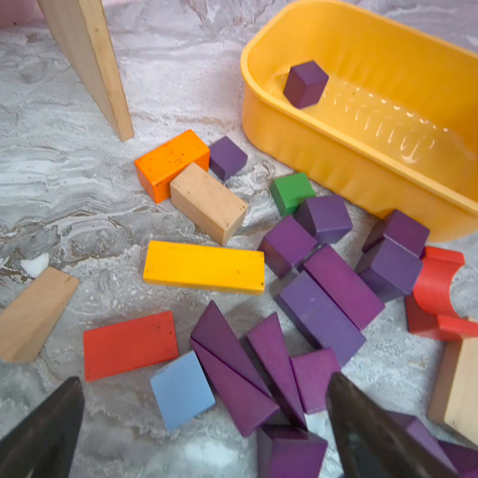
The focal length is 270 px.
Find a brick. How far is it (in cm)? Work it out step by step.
Location: (287, 244)
Opposite edges: (267, 264), (303, 228)
Apparent size = √((303 − 267)² + (264 − 228)²) = 51 px
Actual size ≈ 3.8 cm
Depth = focal length × actual size / apparent size = 270 × 3.8 / 51 = 20.1 cm
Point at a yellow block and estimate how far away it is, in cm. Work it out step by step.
Location: (221, 269)
Opposite edges: (145, 261), (264, 273)
Apparent size = √((264 − 145)² + (273 − 261)²) = 120 px
Actual size ≈ 9.0 cm
Depth = focal length × actual size / apparent size = 270 × 9.0 / 120 = 20.2 cm
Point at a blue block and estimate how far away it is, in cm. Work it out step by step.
Location: (178, 382)
Opposite edges: (156, 402), (207, 379)
Apparent size = √((207 − 156)² + (402 − 379)²) = 56 px
Actual size ≈ 3.1 cm
Depth = focal length × actual size / apparent size = 270 × 3.1 / 56 = 14.9 cm
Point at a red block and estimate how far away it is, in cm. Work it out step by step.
Location: (128, 345)
Opposite edges: (84, 357), (175, 335)
Apparent size = √((175 − 84)² + (357 − 335)²) = 94 px
Actual size ≈ 6.0 cm
Depth = focal length × actual size / apparent size = 270 × 6.0 / 94 = 17.2 cm
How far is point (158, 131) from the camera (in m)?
0.275
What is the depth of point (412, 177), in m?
0.182
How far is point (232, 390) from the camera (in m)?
0.157
